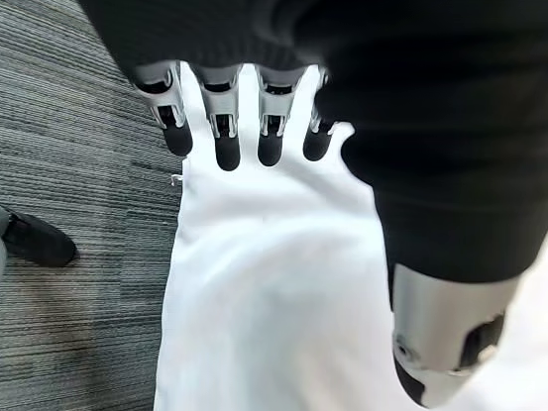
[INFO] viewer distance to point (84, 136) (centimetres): 61.7
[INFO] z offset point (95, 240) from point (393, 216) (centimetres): 53.5
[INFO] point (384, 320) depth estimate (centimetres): 18.5
